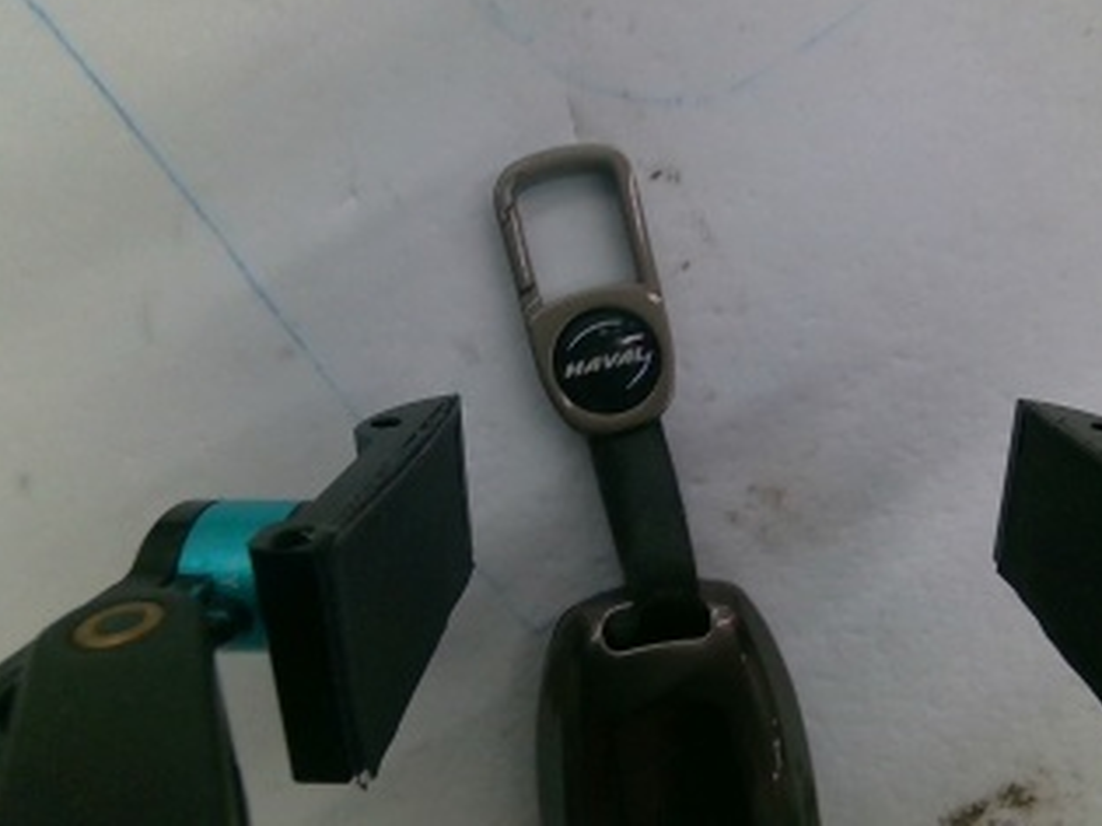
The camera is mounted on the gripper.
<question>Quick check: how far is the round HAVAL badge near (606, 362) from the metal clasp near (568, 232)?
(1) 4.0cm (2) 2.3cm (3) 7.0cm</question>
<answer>(2)</answer>
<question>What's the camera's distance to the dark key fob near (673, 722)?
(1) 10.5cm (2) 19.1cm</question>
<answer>(1)</answer>
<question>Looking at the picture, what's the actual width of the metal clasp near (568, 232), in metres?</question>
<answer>0.021m</answer>
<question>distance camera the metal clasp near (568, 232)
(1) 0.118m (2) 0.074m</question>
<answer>(1)</answer>
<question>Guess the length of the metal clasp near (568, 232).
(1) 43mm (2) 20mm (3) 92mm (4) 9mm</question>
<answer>(1)</answer>
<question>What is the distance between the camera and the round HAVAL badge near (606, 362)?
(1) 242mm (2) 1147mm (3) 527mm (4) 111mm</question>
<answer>(4)</answer>
